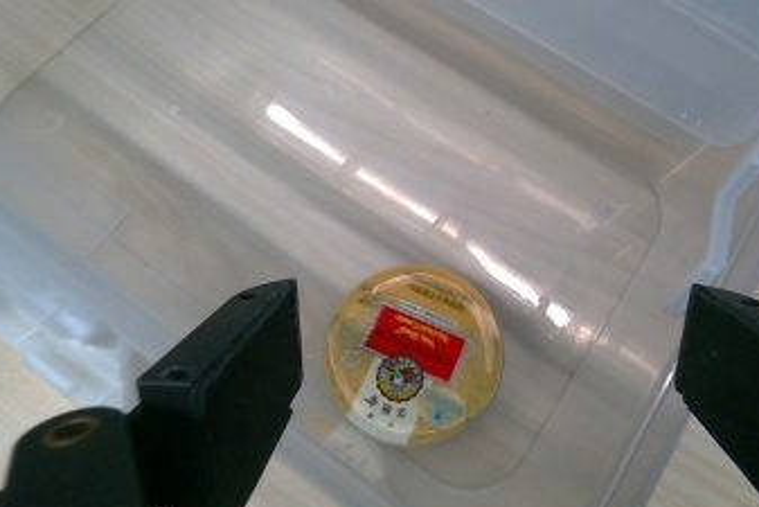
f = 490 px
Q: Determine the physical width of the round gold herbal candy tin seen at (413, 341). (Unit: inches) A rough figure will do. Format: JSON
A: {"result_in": 3}
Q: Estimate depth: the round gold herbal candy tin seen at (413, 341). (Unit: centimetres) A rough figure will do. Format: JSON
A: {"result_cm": 19}
